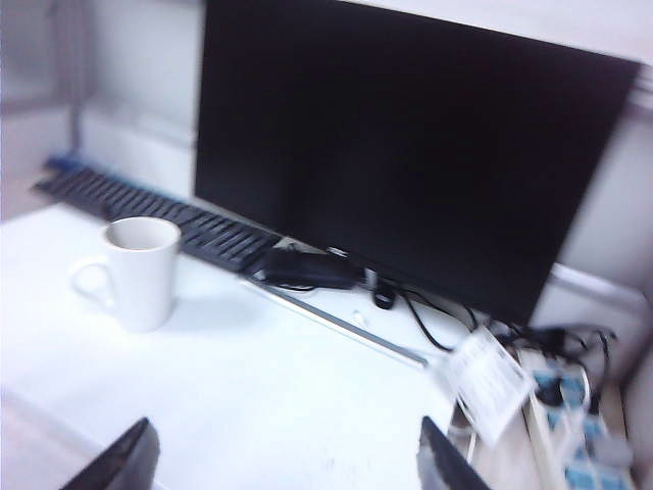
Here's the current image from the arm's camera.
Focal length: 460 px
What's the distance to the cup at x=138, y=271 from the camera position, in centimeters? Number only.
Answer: 53
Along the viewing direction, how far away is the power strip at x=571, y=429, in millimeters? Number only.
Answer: 544
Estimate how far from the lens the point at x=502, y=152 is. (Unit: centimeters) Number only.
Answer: 52
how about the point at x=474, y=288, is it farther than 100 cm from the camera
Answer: No
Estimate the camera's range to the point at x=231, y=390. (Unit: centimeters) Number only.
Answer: 53
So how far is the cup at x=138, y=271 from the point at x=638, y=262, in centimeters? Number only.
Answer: 69
